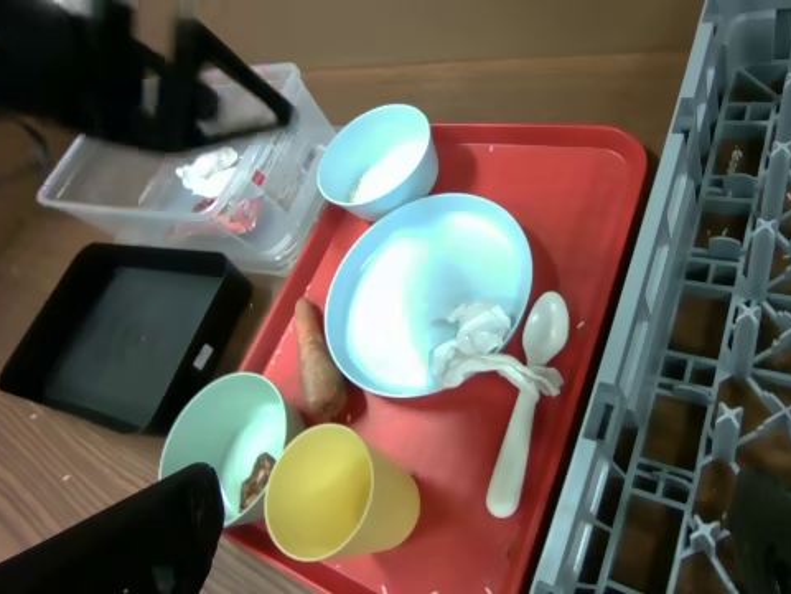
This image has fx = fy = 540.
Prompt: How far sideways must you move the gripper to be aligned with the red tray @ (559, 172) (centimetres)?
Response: Roughly 7 centimetres right for the red tray @ (559, 172).

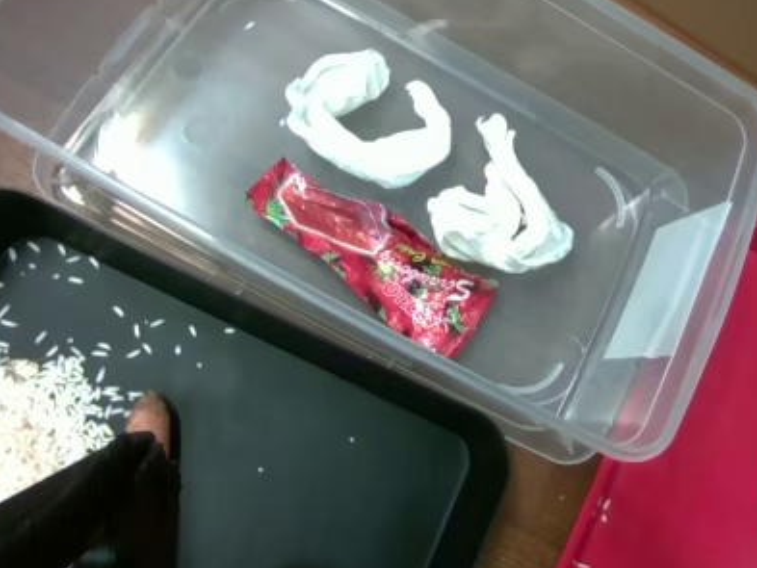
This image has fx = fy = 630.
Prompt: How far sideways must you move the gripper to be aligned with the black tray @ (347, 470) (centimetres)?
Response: Roughly 6 centimetres left for the black tray @ (347, 470).

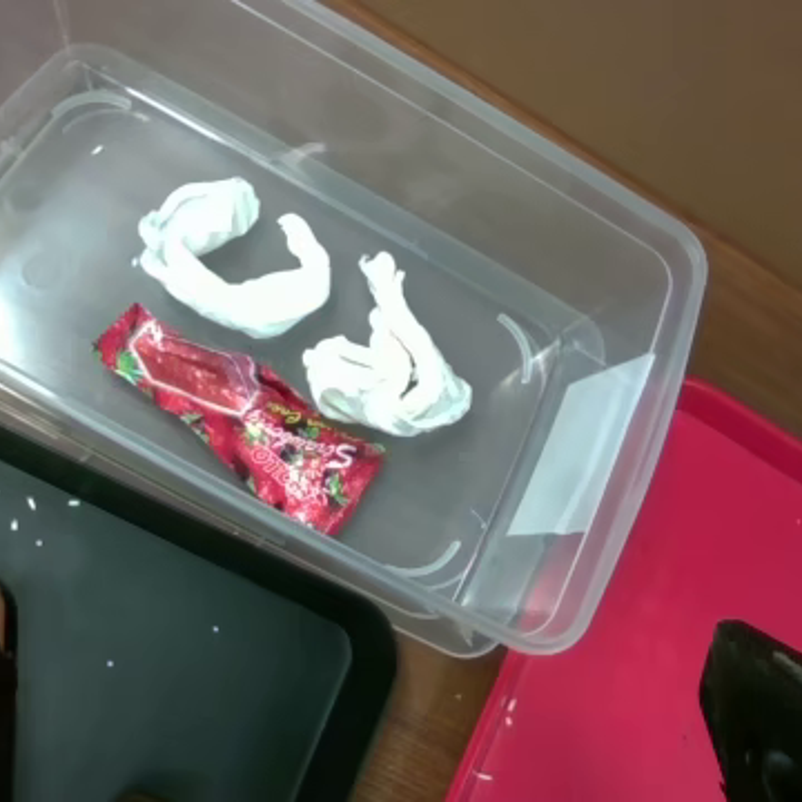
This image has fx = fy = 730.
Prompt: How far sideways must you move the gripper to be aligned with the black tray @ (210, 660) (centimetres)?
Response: Roughly 6 centimetres left for the black tray @ (210, 660).

